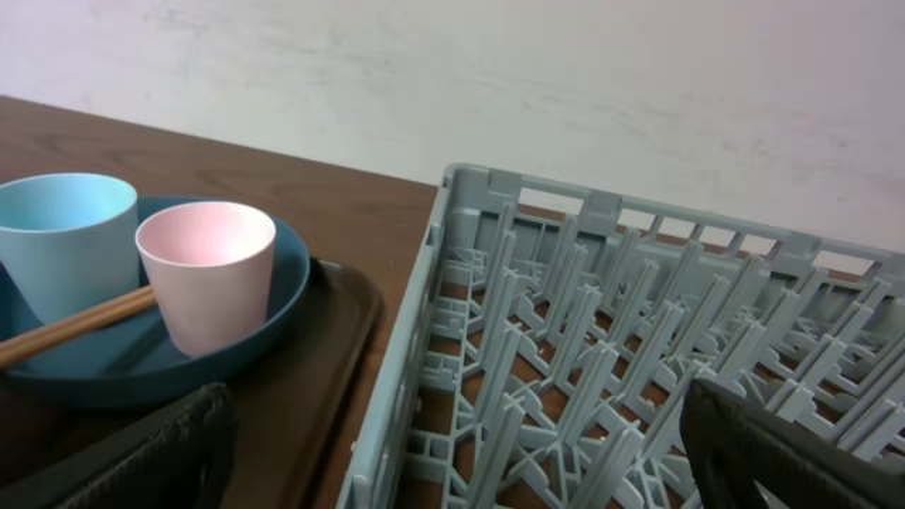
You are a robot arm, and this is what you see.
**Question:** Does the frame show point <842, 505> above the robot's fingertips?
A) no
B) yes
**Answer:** A

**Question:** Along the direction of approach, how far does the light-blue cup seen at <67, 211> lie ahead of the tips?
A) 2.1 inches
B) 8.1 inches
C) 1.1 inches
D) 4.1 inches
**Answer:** B

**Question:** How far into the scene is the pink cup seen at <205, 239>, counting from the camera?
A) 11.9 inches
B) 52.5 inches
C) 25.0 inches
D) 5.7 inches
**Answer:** A

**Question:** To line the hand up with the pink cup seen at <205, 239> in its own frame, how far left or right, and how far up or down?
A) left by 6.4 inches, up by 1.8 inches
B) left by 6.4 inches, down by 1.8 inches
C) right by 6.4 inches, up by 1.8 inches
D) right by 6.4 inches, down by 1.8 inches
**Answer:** B

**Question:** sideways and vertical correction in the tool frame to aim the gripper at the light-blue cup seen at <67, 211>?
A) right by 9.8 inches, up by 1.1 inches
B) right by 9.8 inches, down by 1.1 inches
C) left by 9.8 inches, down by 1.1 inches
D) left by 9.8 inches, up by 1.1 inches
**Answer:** C

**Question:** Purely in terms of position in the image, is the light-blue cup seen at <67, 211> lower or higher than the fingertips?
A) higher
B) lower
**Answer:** A

